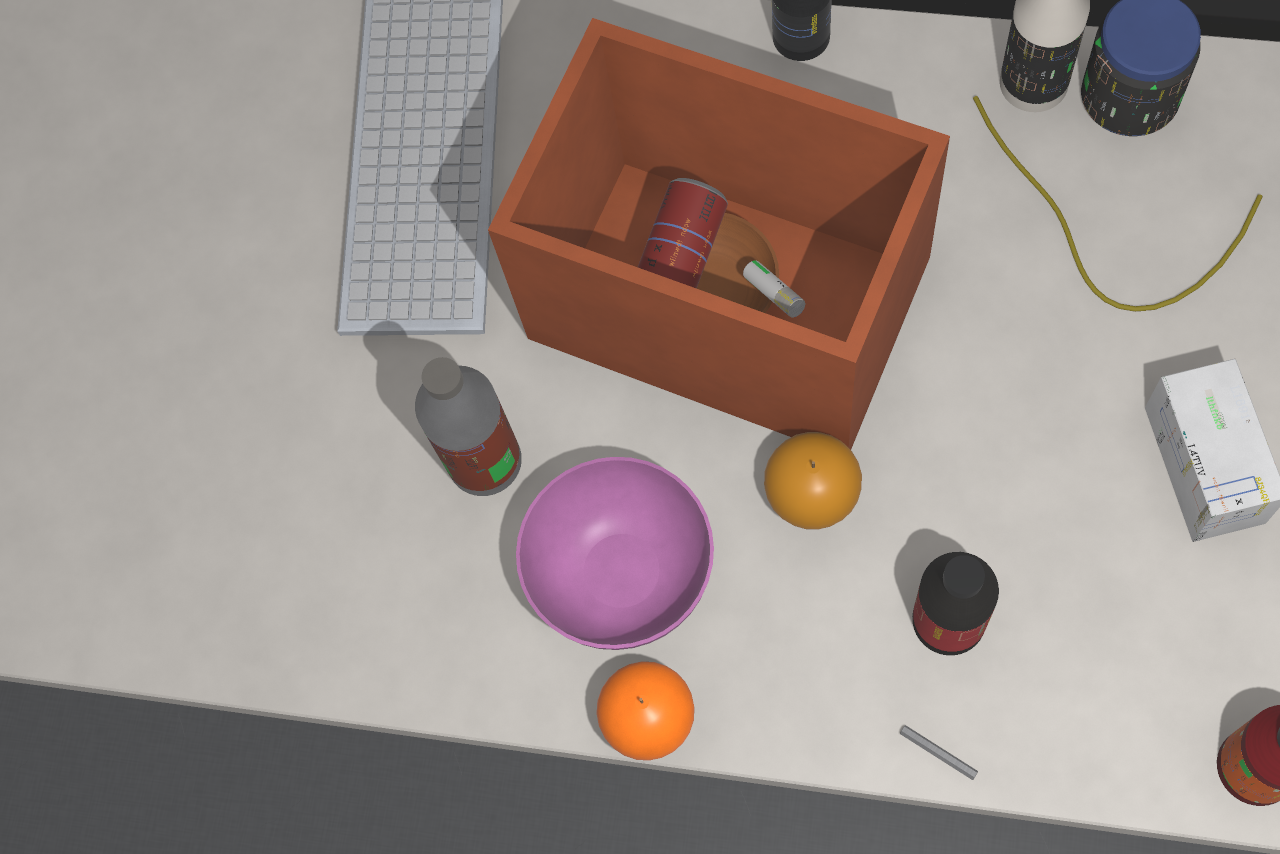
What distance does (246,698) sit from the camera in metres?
1.50

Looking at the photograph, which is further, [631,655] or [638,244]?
[638,244]

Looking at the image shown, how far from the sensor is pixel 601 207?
161.2 cm

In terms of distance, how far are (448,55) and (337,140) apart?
0.426 feet

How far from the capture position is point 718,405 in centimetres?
153.8

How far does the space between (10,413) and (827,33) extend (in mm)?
810

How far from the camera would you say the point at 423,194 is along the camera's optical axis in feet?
5.33

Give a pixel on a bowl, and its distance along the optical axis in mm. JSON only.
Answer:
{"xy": [615, 553], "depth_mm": 1510}

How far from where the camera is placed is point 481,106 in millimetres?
1649

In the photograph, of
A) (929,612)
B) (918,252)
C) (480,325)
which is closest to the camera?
(929,612)

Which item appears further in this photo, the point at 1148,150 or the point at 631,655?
the point at 1148,150

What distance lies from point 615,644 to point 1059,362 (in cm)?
45.2

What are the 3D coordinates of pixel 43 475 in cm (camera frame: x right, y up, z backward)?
(-52.4, -4.3, -158.1)

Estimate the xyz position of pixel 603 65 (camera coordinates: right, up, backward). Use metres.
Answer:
(-0.030, 0.294, -1.466)

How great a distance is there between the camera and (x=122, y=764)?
210.5cm

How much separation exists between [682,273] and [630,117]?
150 millimetres

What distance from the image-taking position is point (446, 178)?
1.63 m

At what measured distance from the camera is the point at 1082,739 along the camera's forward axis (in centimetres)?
143.2
